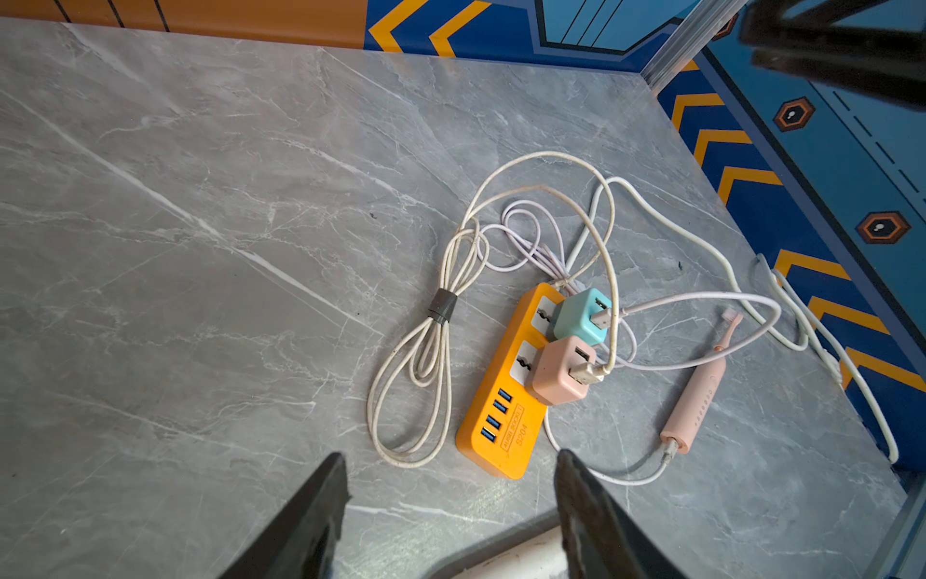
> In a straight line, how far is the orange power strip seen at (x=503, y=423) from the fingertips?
Around 164 millimetres.
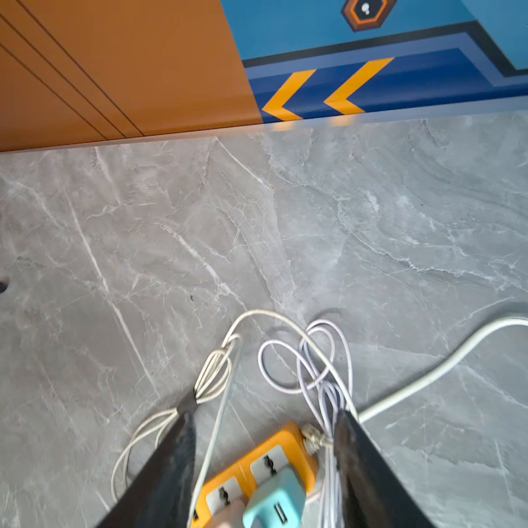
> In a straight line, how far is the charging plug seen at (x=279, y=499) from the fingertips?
Around 169 millimetres.
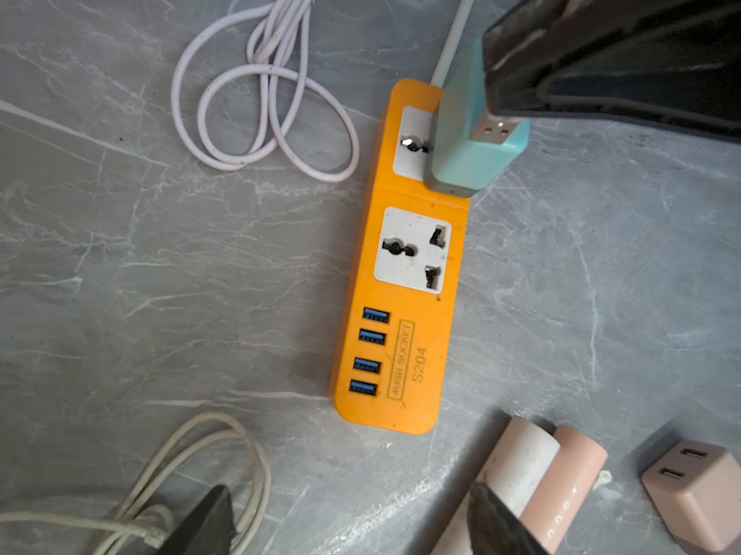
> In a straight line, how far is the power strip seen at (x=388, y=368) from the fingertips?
Around 68 millimetres.
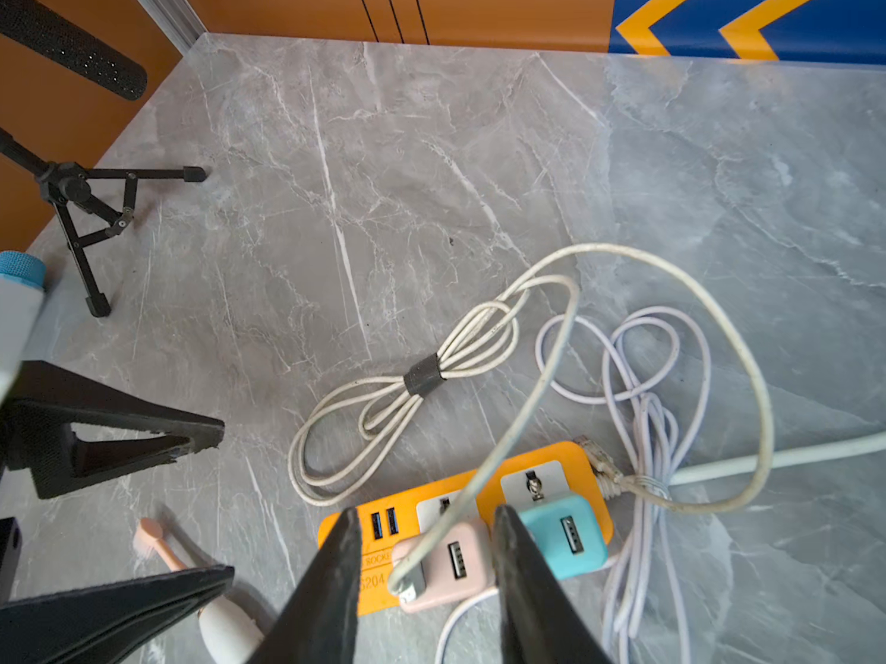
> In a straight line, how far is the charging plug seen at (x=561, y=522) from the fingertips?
Around 98 millimetres.
